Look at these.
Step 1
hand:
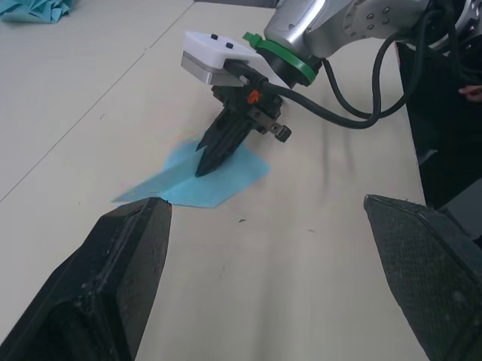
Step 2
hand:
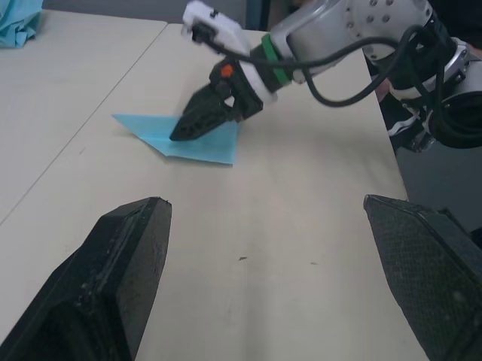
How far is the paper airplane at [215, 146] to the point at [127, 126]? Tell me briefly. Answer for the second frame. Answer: Straight line: 10.6 cm.
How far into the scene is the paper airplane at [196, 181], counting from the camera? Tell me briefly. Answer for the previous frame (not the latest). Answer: Estimated at 29.1 cm.
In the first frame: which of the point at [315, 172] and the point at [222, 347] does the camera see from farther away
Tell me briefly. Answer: the point at [315, 172]
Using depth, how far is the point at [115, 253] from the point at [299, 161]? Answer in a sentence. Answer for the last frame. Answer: They're about 29.5 cm apart.
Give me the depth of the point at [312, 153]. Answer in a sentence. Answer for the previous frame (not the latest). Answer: Its depth is about 31.8 cm.
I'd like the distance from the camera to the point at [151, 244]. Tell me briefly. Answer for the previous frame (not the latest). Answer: Approximately 7.6 cm.
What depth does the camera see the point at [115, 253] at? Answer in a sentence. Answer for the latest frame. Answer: The point at [115, 253] sits about 6.2 cm away.
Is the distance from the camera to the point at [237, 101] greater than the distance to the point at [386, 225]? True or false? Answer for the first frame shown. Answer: True
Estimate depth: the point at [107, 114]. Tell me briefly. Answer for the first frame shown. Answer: Looks like 37.0 cm.
